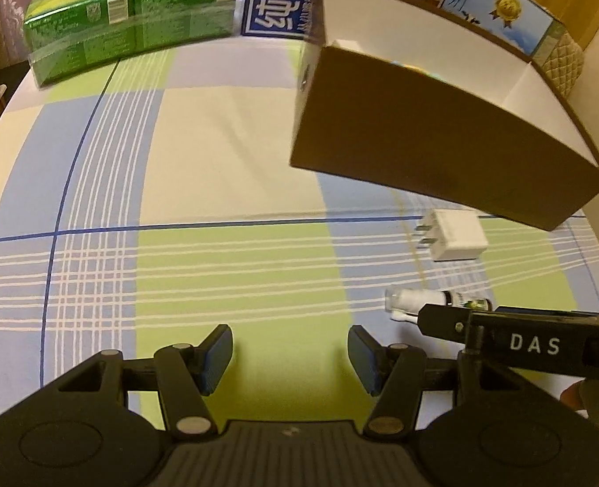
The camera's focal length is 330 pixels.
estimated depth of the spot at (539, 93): 34.5 cm
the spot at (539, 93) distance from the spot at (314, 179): 38.0 cm
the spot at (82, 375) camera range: 7.2 cm
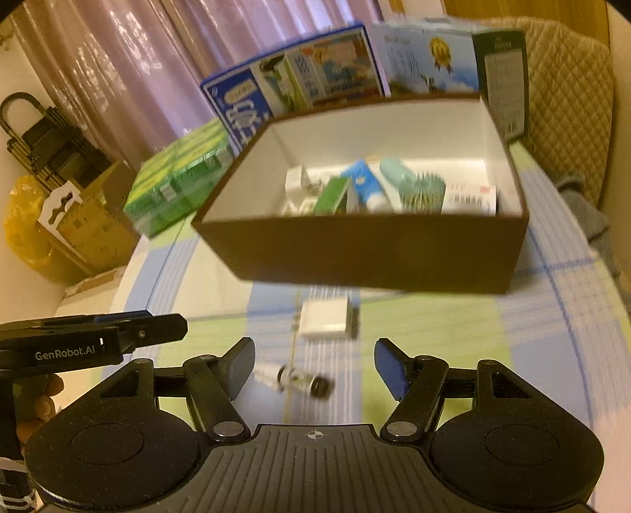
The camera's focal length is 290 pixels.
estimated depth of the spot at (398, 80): 47.0 cm
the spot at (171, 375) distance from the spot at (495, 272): 26.3 cm
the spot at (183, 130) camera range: 140.0 cm
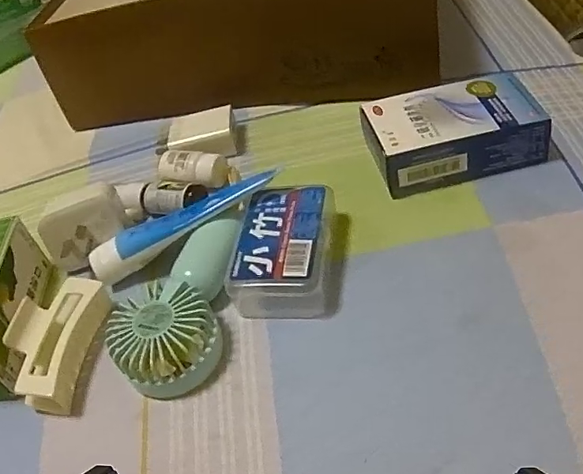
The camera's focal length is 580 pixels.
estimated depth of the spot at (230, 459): 29.0 cm
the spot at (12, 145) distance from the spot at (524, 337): 51.1 cm
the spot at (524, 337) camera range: 30.4 cm
